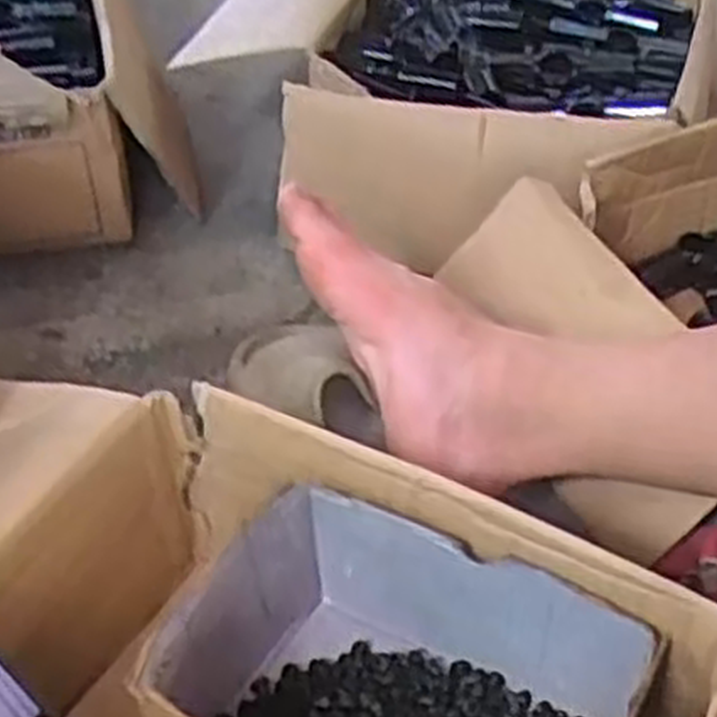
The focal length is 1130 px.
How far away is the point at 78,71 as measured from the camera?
0.952 meters

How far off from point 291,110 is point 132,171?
0.438ft

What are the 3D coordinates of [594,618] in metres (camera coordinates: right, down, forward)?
(0.114, 0.125, 0.532)

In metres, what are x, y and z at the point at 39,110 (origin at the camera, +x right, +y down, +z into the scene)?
(-0.223, -0.177, 0.855)

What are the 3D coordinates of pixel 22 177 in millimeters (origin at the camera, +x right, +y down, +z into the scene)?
(-246, -135, 895)

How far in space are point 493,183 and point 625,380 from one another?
12.27 inches

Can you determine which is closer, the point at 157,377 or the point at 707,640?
the point at 707,640

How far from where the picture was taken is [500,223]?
0.775m

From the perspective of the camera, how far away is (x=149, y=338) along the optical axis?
860 mm

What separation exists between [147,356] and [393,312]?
24.6 centimetres

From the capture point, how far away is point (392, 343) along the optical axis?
673 millimetres

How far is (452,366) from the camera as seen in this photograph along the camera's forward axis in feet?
2.123

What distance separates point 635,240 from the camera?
0.865 m

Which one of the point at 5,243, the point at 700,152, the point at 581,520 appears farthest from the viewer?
the point at 5,243

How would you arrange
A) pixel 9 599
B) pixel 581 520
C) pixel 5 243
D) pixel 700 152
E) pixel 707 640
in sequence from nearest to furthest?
1. pixel 707 640
2. pixel 9 599
3. pixel 581 520
4. pixel 700 152
5. pixel 5 243

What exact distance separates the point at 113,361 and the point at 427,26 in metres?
0.384

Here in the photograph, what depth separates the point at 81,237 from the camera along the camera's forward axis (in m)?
0.938

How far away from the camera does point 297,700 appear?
23.53 inches

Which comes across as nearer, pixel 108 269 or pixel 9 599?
pixel 9 599

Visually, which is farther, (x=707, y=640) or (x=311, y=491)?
(x=311, y=491)

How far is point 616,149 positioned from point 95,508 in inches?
17.69

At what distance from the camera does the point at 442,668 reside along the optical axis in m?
0.610

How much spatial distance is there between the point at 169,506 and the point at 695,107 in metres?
0.498
